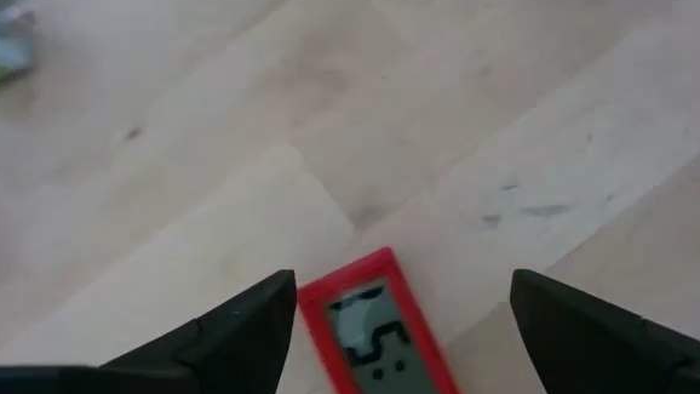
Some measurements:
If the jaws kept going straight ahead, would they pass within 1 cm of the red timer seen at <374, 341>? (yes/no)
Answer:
no
